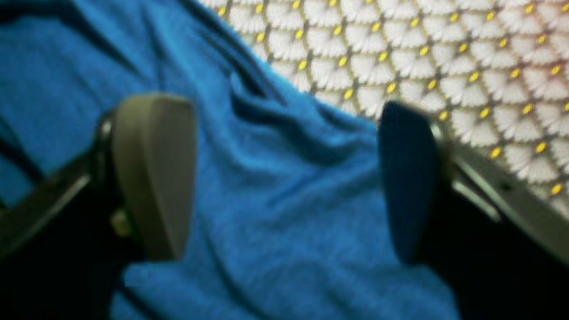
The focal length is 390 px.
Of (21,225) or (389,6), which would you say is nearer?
(21,225)

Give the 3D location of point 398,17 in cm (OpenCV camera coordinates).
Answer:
(8.2, -10.3, 28.2)

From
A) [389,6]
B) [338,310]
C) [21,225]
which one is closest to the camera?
[21,225]

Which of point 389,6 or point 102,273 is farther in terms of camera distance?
point 389,6

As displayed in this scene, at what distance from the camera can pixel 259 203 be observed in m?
0.220

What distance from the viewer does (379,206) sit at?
0.216m

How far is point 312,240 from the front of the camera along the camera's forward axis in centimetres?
20.9

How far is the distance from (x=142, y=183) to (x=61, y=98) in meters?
0.211

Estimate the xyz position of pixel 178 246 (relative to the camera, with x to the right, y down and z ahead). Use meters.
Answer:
(-0.025, 0.021, 0.093)

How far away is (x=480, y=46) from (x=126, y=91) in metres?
0.241

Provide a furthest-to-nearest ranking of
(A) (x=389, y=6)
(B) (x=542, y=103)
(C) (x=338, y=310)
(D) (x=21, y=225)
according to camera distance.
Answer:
1. (A) (x=389, y=6)
2. (B) (x=542, y=103)
3. (C) (x=338, y=310)
4. (D) (x=21, y=225)

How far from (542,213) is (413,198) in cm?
2.8

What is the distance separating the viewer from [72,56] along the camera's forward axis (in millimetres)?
261

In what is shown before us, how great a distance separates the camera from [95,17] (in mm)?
272

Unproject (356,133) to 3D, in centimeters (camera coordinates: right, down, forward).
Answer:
(4.3, -1.6, 23.5)

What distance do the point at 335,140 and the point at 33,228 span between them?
17.9cm

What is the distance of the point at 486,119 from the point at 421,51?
0.208ft

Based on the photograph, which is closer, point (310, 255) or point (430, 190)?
point (430, 190)

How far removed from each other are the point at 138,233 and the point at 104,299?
1.5 cm

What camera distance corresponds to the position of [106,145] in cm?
7.8

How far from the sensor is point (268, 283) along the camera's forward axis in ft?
0.658

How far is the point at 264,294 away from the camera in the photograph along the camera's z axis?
19.9 centimetres

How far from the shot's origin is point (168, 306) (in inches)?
7.72
